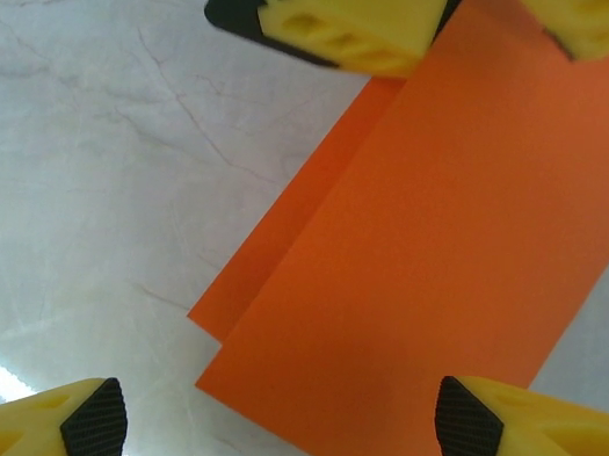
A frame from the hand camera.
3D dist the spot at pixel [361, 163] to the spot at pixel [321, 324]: 1.7 inches
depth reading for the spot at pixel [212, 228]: 5.8 inches
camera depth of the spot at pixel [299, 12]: 3.4 inches
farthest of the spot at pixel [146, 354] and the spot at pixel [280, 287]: the spot at pixel [146, 354]
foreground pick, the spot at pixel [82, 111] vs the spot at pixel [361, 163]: the spot at pixel [361, 163]
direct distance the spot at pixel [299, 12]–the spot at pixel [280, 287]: 2.5 inches
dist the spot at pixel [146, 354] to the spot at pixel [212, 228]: 1.8 inches
